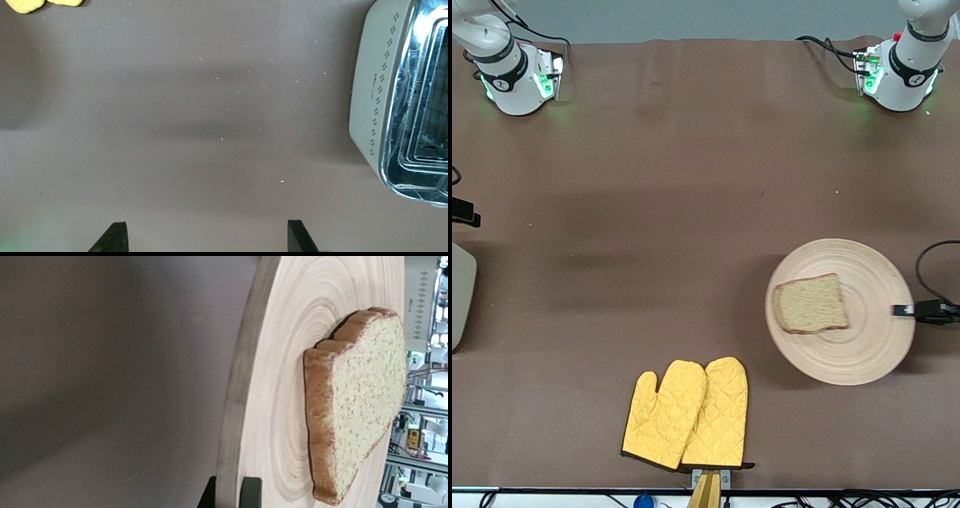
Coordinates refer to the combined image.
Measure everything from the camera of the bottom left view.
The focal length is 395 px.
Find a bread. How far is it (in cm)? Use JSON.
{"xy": [361, 393], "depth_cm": 26.0}
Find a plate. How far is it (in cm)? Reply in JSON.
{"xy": [325, 270], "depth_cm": 22.1}
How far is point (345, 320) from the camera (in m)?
0.261
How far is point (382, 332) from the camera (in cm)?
26.9
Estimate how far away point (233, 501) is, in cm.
12.7
